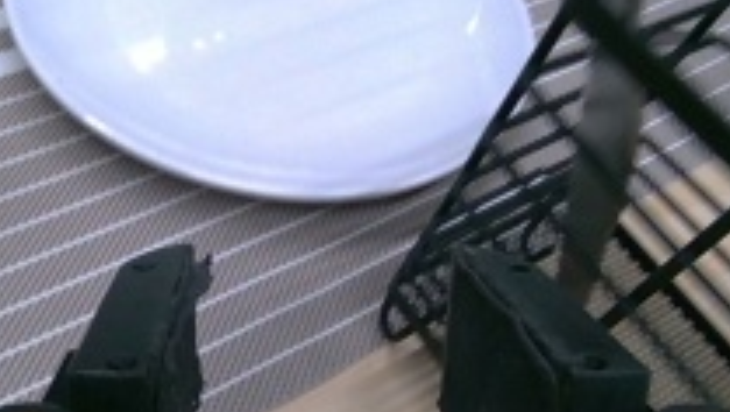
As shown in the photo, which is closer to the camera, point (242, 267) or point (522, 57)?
point (242, 267)

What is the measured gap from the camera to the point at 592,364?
7.9cm

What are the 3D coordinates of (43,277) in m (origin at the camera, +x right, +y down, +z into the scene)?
(-0.097, 0.021, 0.217)

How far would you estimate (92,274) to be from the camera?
0.222 m

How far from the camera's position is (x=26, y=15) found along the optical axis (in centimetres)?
25.6

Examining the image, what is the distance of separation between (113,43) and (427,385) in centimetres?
16.4

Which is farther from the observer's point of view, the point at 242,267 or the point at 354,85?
the point at 354,85

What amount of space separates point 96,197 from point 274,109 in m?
0.072

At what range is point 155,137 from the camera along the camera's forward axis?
24.2cm

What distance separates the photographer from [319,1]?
315 mm

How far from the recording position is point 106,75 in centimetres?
26.0

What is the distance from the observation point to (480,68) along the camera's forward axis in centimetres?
30.5

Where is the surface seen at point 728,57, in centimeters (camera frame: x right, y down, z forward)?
(16.0, -6.5, 36.9)

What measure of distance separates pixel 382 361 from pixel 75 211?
0.108 m

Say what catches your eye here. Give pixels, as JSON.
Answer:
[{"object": "knife", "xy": [609, 116]}]

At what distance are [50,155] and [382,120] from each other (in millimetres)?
117

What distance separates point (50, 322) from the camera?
20.9 cm

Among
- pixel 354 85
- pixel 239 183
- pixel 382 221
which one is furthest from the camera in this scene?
pixel 354 85
